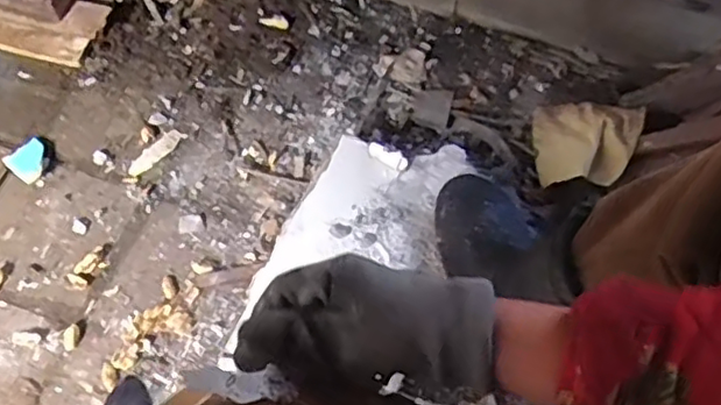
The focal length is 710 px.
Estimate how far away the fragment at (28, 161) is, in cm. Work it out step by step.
Edges: (7, 170), (45, 145)
Real span: about 6.1 cm
Span in pixels = sqrt((45 - 7)^2 + (170 - 145)^2) = 45 px
Depth = focal length * real span / span in pixels = 710 * 6.1 / 45 = 96.2 cm
